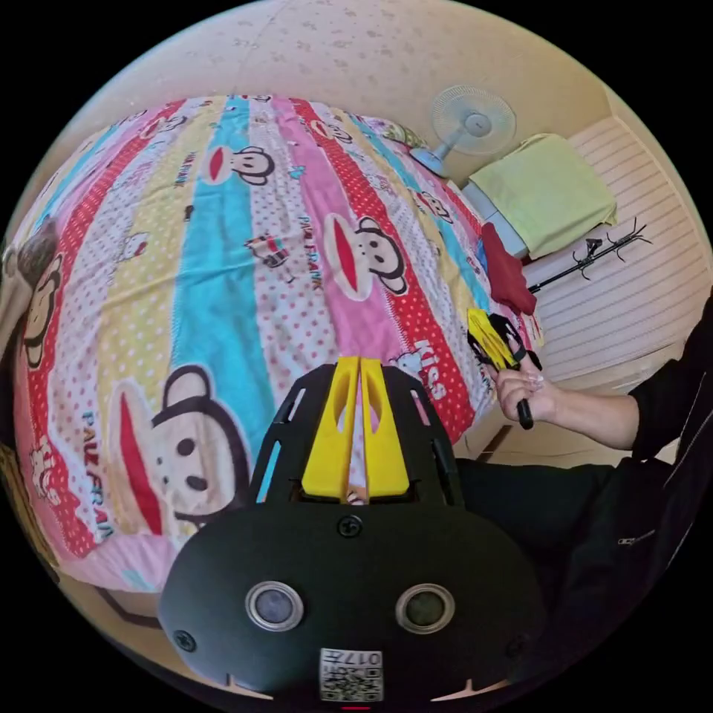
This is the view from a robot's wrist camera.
Looking from the camera, how much further away is the spot at <437, 226> than the spot at <463, 324>?
Answer: 0.154 metres.
Looking from the camera, how much further away is the spot at <457, 373> than the spot at <216, 255>?
Answer: 0.174 metres.
What's the length of the vector from the spot at <437, 226> to the spot at <457, 373>?
Answer: Best guess: 0.624 metres.
distance from the spot at <241, 473> to the spot at <217, 447>?
Answer: My estimate is 0.045 metres.
